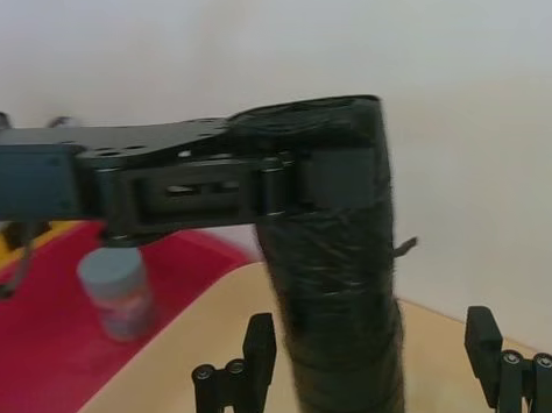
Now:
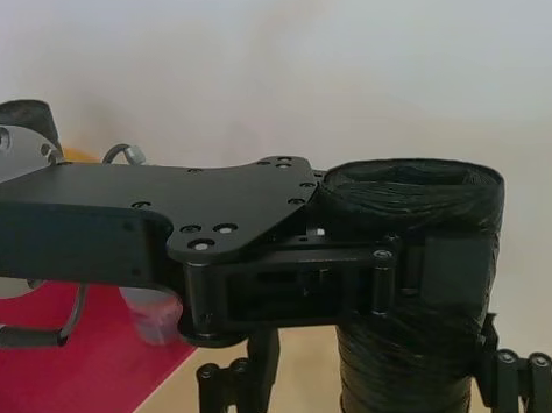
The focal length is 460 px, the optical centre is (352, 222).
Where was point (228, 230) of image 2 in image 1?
[137, 149]
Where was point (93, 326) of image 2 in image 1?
[60, 329]
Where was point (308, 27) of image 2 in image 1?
[246, 19]
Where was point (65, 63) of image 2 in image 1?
[23, 77]
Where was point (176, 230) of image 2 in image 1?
[89, 150]
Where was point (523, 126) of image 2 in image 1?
[445, 93]
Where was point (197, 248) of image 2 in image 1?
[103, 156]
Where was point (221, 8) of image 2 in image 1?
[166, 9]
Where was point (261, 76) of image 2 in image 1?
[208, 71]
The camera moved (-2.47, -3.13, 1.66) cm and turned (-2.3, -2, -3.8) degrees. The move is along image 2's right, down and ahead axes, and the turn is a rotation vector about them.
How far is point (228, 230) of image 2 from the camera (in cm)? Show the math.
Match in image 1: (137, 149)
Lens distortion: small
Without the rotation = (137, 149) rotated by (2.3, 2, 3.8) degrees = (161, 118)
Parallax in y = 118 - 230 = -112 px
Pixels from centre = 118 - 222 = -104 px
Depth = (focal length × move down - pixels from centre × move ahead) / parallax = (460 × (-3.13) - (-104) × 1.66) / (-112) = (-1439.8 - (-172.64)) / (-112) = -1267.16 / (-112) = 11.3 cm
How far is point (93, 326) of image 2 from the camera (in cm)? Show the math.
Match in image 1: (60, 329)
Lens distortion: small
Without the rotation = (60, 329) rotated by (2.3, 2, 3.8) degrees = (79, 289)
Parallax in y = 289 - 326 = -37 px
Pixels from centre = 289 - 222 = 67 px
Depth = (focal length × move down - pixels from centre × move ahead) / parallax = (460 × (-3.13) - 67 × 1.66) / (-37) = (-1439.8 - 111.22) / (-37) = -1551.02 / (-37) = 41.9 cm
